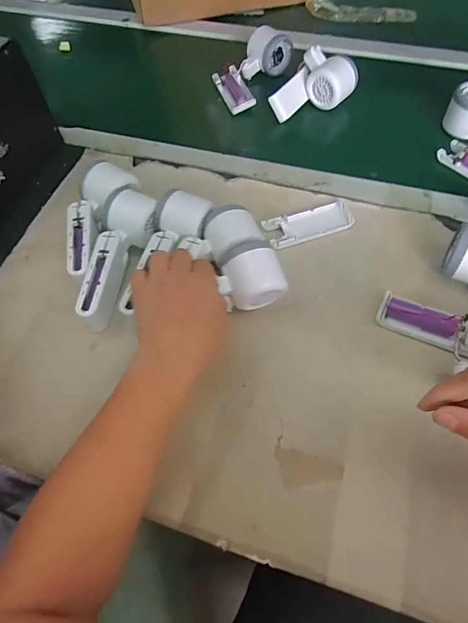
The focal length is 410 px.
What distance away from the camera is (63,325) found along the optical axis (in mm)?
442

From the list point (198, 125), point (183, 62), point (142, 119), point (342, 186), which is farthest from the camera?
point (142, 119)

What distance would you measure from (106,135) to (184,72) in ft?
1.015

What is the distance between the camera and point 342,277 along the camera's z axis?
0.461m

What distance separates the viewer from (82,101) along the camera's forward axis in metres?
1.104

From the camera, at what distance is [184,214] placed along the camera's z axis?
0.459 metres

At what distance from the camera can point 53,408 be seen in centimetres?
39.2

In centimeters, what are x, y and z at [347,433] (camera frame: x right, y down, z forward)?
(10.1, 10.8, 36.6)

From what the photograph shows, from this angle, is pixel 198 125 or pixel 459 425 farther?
pixel 198 125

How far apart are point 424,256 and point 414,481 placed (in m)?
0.252

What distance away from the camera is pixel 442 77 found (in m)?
0.657

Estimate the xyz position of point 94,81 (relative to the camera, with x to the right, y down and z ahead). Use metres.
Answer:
(-0.361, -0.598, 1.078)

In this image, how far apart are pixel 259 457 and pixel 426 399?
150 mm

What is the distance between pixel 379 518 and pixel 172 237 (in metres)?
0.328

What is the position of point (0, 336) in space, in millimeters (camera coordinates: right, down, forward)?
(-247, 26, 441)

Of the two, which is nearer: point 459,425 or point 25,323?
point 459,425

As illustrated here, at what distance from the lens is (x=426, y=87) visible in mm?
660

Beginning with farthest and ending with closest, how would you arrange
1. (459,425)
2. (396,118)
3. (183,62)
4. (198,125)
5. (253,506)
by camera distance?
1. (198,125)
2. (183,62)
3. (396,118)
4. (253,506)
5. (459,425)

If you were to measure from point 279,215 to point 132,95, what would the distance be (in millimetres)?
808

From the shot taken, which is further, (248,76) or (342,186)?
(248,76)

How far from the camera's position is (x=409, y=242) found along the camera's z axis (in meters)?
0.485

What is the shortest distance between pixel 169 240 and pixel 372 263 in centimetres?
23.0

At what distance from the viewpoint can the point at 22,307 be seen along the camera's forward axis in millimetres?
456
